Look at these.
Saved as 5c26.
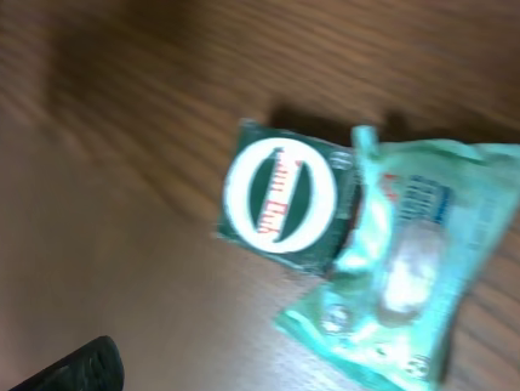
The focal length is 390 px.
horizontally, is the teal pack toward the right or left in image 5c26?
right
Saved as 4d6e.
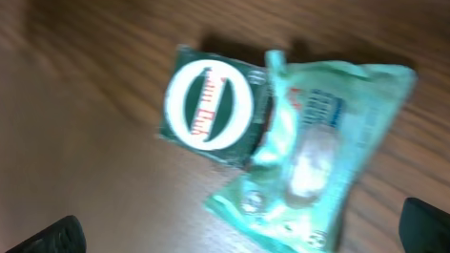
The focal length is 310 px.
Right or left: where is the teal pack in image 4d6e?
right
